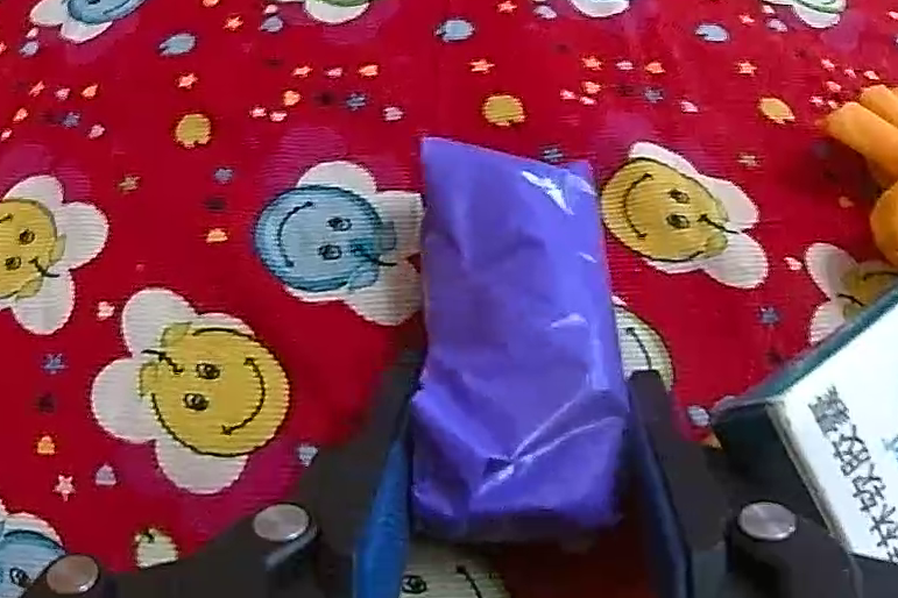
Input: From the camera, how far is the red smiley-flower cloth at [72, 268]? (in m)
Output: Approx. 0.128 meters.
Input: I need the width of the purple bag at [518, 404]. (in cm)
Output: Approx. 3.0 centimeters.
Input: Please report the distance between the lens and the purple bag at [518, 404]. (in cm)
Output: Approx. 10.2 centimeters.
